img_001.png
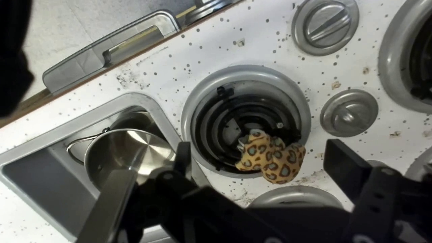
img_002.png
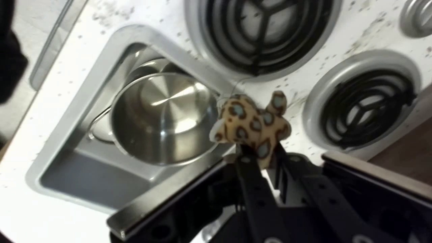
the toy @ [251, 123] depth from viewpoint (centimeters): 13.8
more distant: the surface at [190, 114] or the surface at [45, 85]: surface at [190, 114]
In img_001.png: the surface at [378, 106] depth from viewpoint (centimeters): 23.4
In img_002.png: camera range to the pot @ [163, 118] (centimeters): 33.2
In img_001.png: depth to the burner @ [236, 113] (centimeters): 24.6
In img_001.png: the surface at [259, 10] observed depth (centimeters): 20.8
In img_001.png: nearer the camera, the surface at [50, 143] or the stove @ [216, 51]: stove @ [216, 51]
